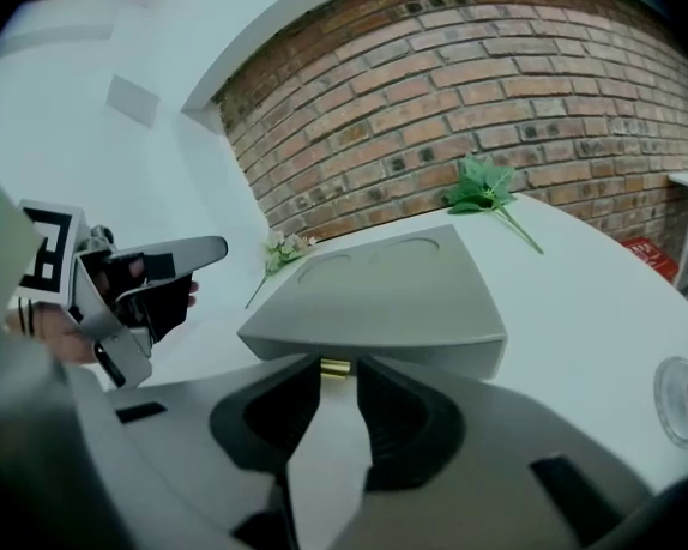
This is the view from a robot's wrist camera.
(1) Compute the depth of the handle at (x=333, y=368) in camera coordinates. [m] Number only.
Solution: 0.125
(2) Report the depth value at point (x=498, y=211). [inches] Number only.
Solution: 11.4
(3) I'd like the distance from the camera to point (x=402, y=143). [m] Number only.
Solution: 0.380
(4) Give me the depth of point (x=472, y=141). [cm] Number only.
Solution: 31.9
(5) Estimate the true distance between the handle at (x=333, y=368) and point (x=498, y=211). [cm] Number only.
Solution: 40.6
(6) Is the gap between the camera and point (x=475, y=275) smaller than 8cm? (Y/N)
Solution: N
